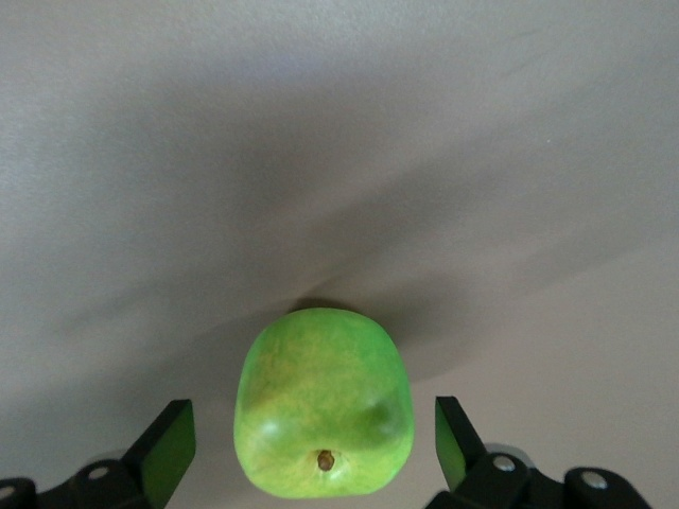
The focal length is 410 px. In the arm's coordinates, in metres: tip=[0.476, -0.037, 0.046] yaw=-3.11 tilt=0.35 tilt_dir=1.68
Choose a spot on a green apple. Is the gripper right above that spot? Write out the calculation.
Green apple: pixel (324, 421)
Going straight down, the gripper lands at: (314, 405)
Gap right in the picture ≈ 0.004 m
Gap up in the picture ≈ 0.004 m
Picture right, in the arm's axes = (cos(yaw), sin(yaw)) = (cos(-3.11), sin(-3.11)) = (-1.000, -0.032)
Picture up, in the arm's axes = (-sin(yaw), cos(yaw)) = (0.032, -1.000)
Move = gap right × picture right + gap up × picture up = 0.004 × (-1.000, -0.032) + 0.004 × (0.032, -1.000) = (-0.004, -0.004) m
Target = tip + move = (0.476, -0.037) + (-0.004, -0.004) = (0.472, -0.041) m
Length of the move = √((-0.004)² + (-0.004)²) = 0.006 m
Lined up (within 0.02 m)? 0.006 < 0.02, so yes
